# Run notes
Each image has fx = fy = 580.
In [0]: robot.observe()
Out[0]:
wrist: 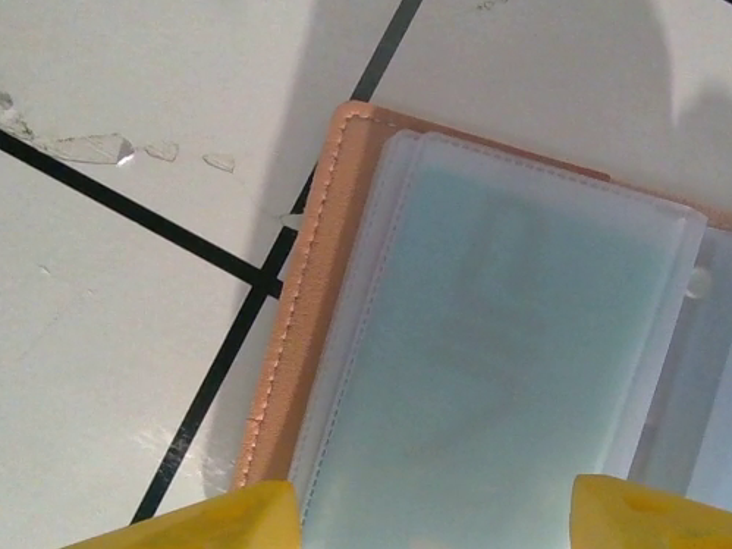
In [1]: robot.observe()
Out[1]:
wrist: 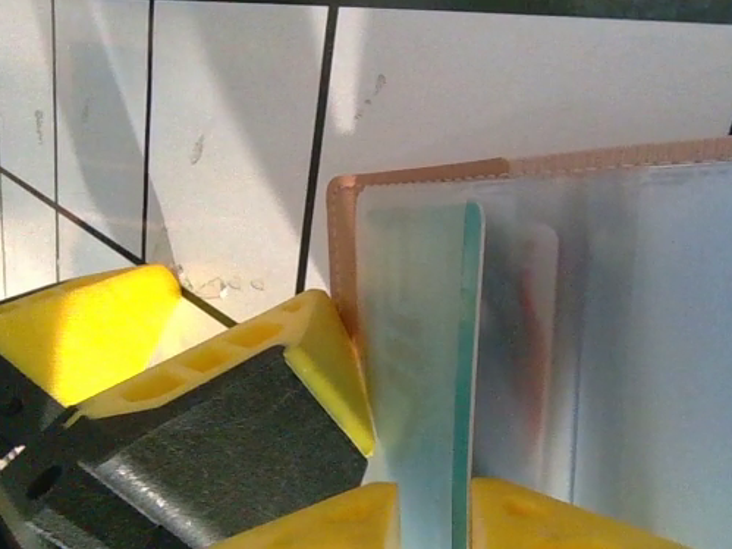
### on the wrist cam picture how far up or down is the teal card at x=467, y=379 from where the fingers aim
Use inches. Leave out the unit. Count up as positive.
+0.6

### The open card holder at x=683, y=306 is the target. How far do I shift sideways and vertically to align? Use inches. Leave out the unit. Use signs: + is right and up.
[+1.5, +1.2]

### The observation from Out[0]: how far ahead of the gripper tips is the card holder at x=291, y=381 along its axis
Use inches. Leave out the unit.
1.4

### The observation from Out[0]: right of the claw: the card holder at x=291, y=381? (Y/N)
N

